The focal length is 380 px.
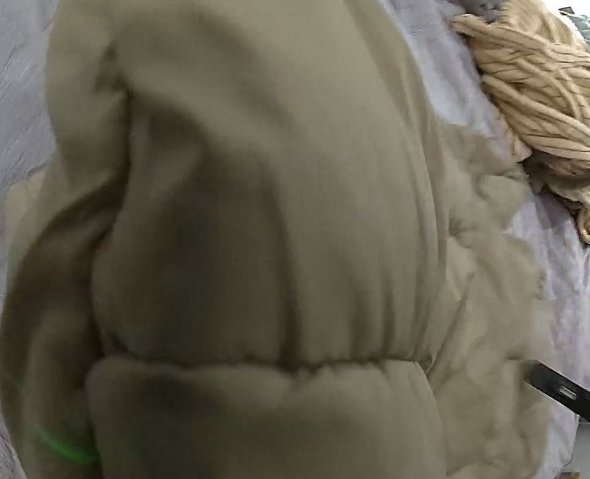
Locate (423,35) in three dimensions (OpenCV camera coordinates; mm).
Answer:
(159, -282, 446)

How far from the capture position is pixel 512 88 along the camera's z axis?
0.576 metres

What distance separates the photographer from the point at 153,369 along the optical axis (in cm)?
4.3

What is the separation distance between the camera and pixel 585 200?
665 millimetres

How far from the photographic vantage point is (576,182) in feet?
2.032

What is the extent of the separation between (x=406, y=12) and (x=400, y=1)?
0.058 feet

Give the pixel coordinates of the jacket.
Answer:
[253, 278]

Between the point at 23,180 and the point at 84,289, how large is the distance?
0.349 feet

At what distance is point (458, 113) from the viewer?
1.576 ft

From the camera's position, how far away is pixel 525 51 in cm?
52.9

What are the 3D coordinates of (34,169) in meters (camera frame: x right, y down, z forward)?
(-0.099, -0.032, 0.122)

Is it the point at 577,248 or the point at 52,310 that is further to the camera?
the point at 577,248

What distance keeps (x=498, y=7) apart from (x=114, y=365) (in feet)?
3.268

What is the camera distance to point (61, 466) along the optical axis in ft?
0.139

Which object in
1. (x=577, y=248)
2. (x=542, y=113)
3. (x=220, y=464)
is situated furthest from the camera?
(x=577, y=248)

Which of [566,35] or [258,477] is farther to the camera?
[566,35]

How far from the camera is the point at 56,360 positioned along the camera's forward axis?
0.151 feet

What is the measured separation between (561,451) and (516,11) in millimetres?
901
